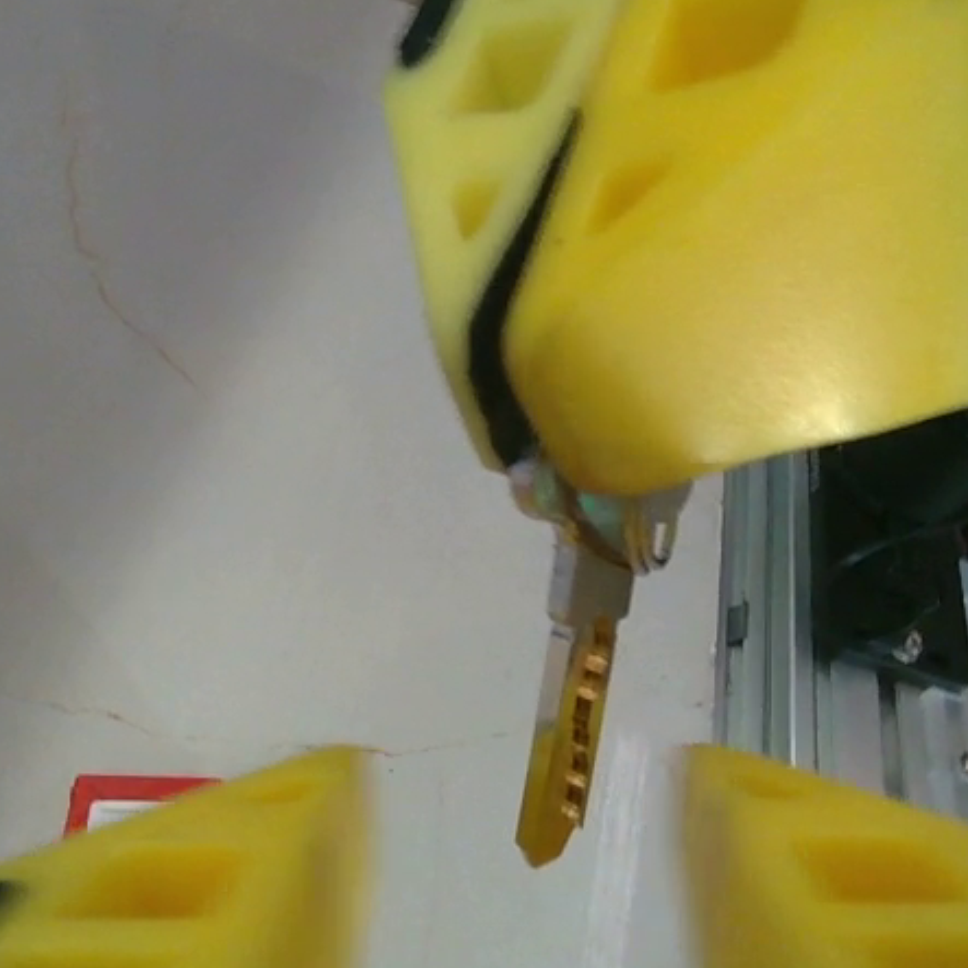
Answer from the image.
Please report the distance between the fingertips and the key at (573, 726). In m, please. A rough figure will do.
approximately 0.02 m

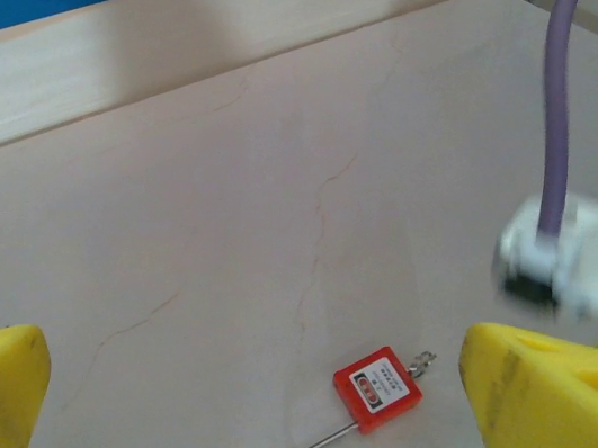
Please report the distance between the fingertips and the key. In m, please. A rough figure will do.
approximately 0.24 m

